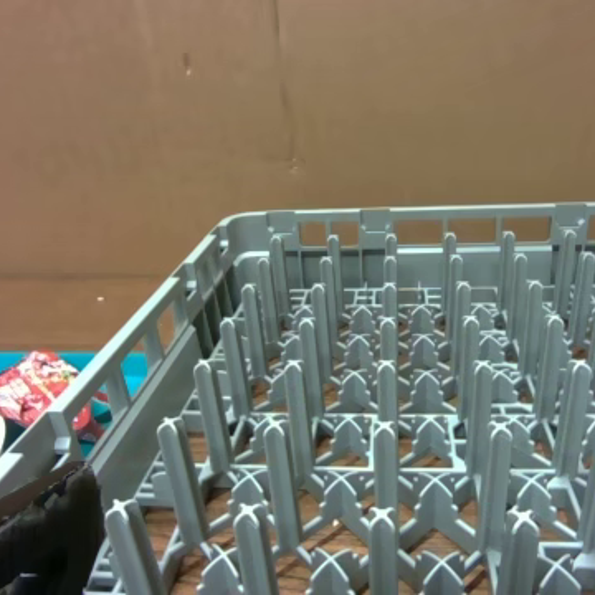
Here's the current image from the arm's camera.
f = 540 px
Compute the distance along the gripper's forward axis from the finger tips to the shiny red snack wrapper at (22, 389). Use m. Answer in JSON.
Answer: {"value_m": 0.267}
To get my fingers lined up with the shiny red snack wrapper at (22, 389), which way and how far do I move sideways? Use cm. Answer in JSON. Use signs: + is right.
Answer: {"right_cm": -25.6}
